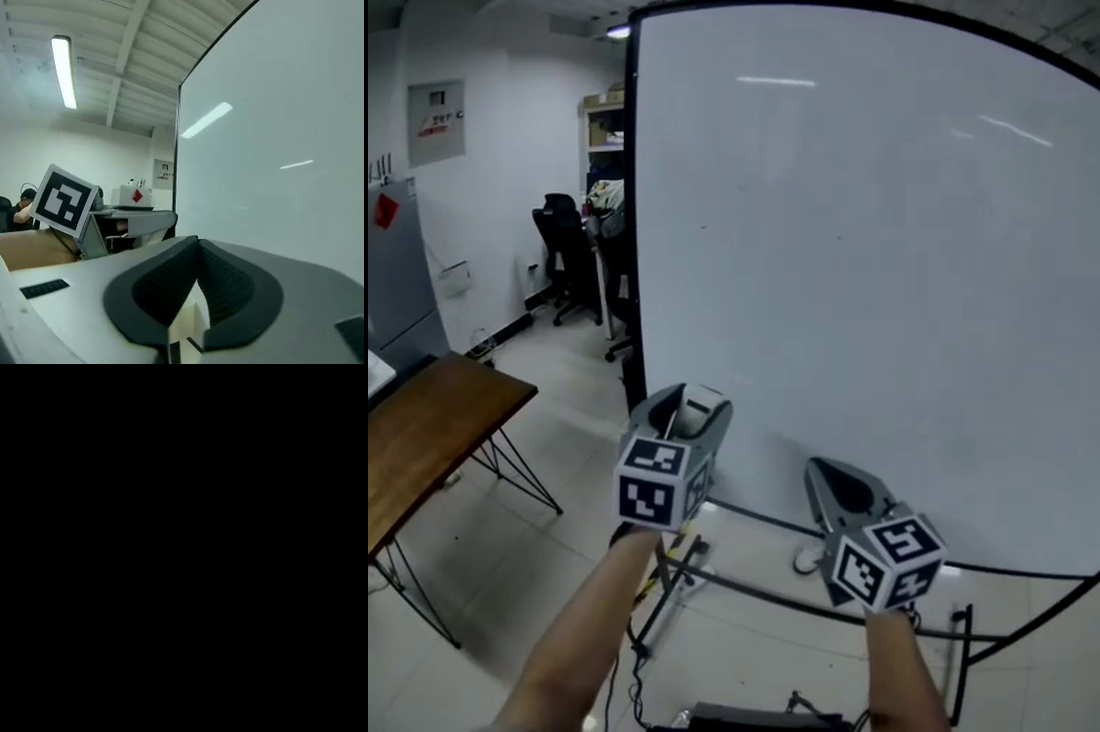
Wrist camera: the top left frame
<question>Compute the depth of point <272, 64> in camera coordinates.
[A] 89 millimeters
[B] 171 millimeters
[C] 327 millimeters
[D] 47 millimeters</question>
<answer>B</answer>
<question>camera distance: point <273, 102> less than point <251, 83>?
[A] No
[B] Yes</question>
<answer>B</answer>
<question>How far away does point <184, 146> sit from the point where this was shot?
[A] 288 millimeters
[B] 413 millimeters
[C] 201 millimeters
[D] 593 millimeters</question>
<answer>B</answer>
